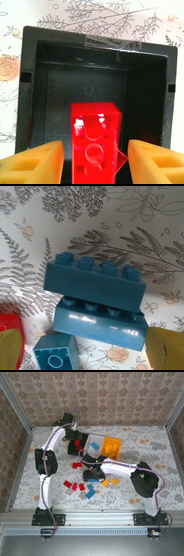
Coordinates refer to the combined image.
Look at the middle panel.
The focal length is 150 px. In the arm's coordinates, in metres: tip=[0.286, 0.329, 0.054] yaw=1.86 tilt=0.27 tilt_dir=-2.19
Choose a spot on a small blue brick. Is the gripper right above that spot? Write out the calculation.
Small blue brick: at (55, 354)
Going straight down, the gripper lands at: (85, 327)
Error right in the picture ~ -0.028 m
Error up in the picture ~ -0.035 m
Picture right, in the arm's axes = (cos(yaw), sin(yaw)) = (cos(1.86), sin(1.86)) = (-0.285, 0.958)
Picture up, in the arm's axes = (-sin(yaw), cos(yaw)) = (-0.958, -0.285)
Move = error right * picture right + error up * picture up = -0.028 * (-0.285, 0.958) + (-0.035) * (-0.958, -0.285) = (0.042, -0.017) m
Goal = tip + move = (0.286, 0.329) + (0.042, -0.017) = (0.328, 0.312) m
Length of the move = sqrt(0.042**2 + (-0.017)**2) = 0.045 m
Lined up (within 0.02 m)? 0.045 >= 0.02, so no
